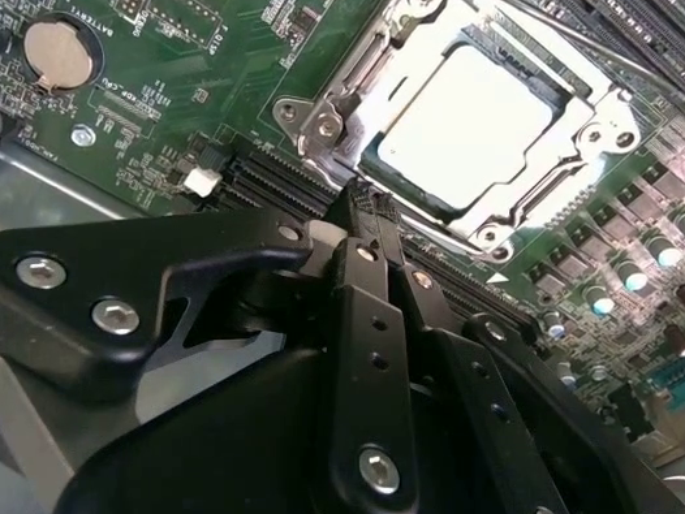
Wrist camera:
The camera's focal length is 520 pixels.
In the depth comparison of the spot at pixel 595,129 and the spot at pixel 679,299, the closer one is the spot at pixel 595,129.
Relative to the camera, the socket at 361,81 sits at a depth of 0.152 metres.
In camera coordinates, the cover at 580,150 has a depth of 0.165 metres.
The spot at pixel 572,237 appears at a camera distance of 0.190 metres.
Between the spot at pixel 547,389 and the spot at pixel 457,154, the lens is nearest to the spot at pixel 547,389.
When the spot at pixel 291,172 and the spot at pixel 108,246 are compared by distance to the camera, the closer is the spot at pixel 108,246.
